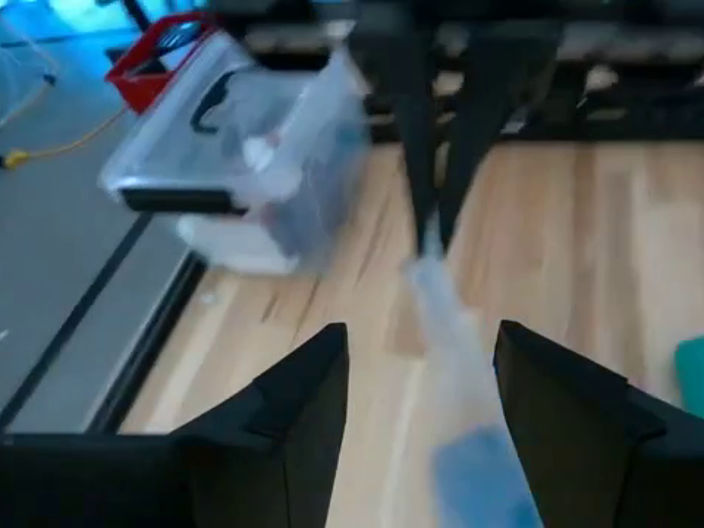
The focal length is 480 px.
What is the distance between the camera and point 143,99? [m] 2.44 m from the camera.
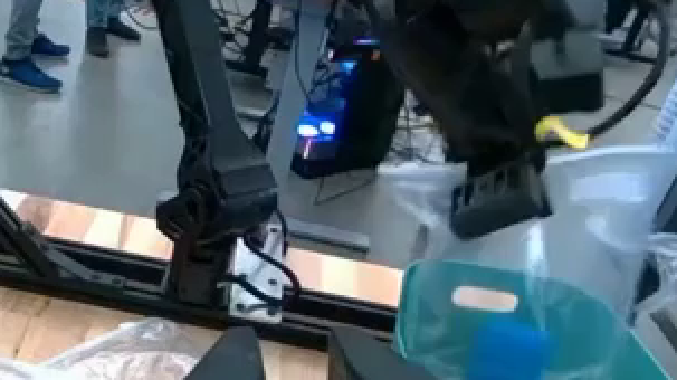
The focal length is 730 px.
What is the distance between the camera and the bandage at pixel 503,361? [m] 0.63 m from the camera.
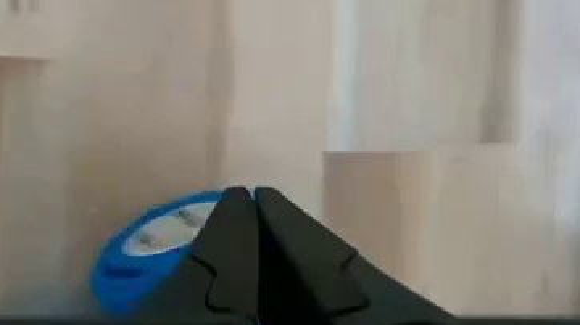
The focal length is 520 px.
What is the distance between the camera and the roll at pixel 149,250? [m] 0.15 m from the camera.
